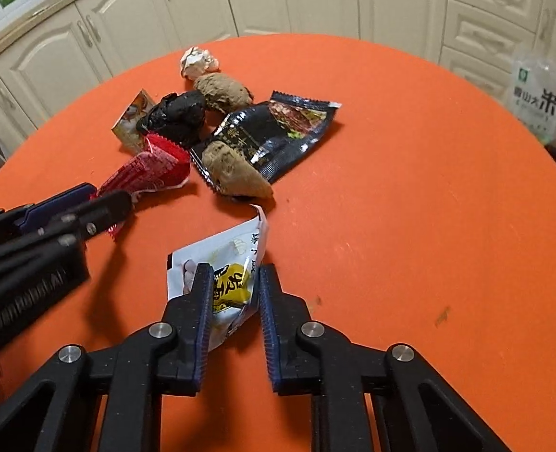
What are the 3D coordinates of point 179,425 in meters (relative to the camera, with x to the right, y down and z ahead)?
(-0.038, 0.088, 0.102)

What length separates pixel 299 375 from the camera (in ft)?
0.23

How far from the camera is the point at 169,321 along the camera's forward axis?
0.269ft

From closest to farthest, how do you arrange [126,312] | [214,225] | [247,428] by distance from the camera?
[247,428] < [126,312] < [214,225]

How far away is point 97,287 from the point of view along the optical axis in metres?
0.14

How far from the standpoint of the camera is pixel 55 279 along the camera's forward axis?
8.2 cm

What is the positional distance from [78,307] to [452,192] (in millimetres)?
221

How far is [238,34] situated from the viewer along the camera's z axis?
155.0 cm

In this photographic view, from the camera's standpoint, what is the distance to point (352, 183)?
0.524ft

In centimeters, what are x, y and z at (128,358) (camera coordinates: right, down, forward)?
(-3.6, 3.4, 6.2)

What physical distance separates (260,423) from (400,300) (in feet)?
0.26

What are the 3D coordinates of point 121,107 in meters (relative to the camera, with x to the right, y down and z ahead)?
(-0.145, -0.111, 0.234)

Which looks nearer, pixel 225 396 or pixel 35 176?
pixel 225 396

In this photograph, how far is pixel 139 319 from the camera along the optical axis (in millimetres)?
130

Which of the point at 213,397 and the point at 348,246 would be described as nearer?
the point at 213,397

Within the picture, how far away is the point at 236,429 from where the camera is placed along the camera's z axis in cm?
10.1

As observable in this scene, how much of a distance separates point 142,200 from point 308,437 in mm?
158

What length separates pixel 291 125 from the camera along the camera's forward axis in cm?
17.8

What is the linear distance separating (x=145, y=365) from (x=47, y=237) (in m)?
0.07

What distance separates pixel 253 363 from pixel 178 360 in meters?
0.06

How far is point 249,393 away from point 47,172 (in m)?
0.24

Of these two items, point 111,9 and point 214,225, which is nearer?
point 214,225

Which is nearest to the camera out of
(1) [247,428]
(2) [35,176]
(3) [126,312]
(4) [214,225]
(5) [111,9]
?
(1) [247,428]
